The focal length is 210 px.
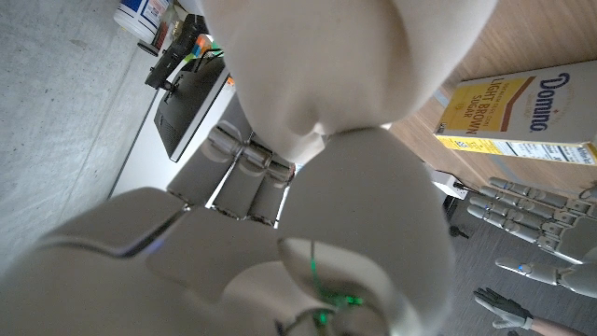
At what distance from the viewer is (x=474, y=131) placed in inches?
11.56

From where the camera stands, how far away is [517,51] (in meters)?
0.258

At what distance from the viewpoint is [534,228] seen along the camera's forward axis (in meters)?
0.328

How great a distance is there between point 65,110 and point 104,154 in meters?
0.669

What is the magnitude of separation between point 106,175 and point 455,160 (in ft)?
7.245

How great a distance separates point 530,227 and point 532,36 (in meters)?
0.266

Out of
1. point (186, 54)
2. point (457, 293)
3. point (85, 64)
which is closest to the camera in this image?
point (186, 54)

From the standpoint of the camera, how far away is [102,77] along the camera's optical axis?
0.998 metres

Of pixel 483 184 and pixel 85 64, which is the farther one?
pixel 85 64

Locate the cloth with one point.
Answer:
(336, 65)

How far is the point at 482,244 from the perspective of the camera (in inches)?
64.54

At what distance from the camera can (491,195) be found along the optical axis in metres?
0.382

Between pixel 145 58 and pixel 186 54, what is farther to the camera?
pixel 145 58

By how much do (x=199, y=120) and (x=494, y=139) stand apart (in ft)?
2.307

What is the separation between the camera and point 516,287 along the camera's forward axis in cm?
145.5

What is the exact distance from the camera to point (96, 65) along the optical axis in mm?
914

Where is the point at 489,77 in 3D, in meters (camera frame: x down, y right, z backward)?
(-0.133, 0.292, -0.310)

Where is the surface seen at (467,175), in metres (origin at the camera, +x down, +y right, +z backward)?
(0.009, 0.598, -0.713)
